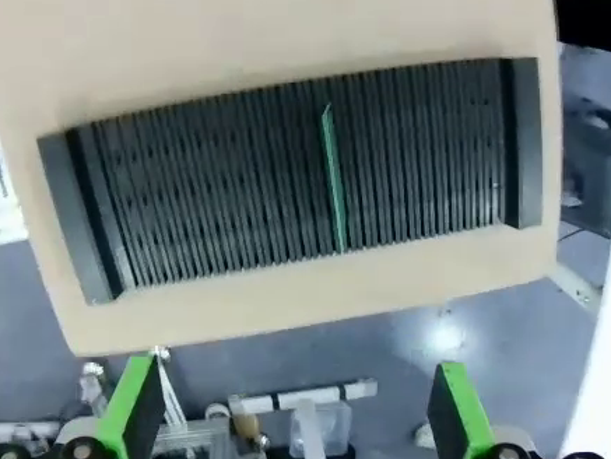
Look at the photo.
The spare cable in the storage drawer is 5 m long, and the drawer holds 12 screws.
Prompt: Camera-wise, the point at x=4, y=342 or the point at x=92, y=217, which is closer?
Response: The point at x=92, y=217 sits closer.

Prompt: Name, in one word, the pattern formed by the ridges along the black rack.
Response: Stripes

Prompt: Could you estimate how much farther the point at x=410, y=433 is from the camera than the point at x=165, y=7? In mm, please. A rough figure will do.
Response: Looks like 1502 millimetres.

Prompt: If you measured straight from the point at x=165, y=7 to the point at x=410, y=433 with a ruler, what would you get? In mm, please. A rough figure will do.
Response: I get 1916 millimetres.

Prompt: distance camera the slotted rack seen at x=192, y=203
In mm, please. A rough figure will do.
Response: Looks like 471 millimetres.

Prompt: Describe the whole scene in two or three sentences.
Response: A long black rack with many narrow slots lies on a beige surface, with a thin green piece standing in one of the slots. Two black and bright green gripper fingers reach in from the bottom edge. Beyond the beige surface is a grey-blue area with assorted items, including white and clear ones, near the bottom.

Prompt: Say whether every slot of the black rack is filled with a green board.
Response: No, most look empty.

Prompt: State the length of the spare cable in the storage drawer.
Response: The spare cable is 5 m long.

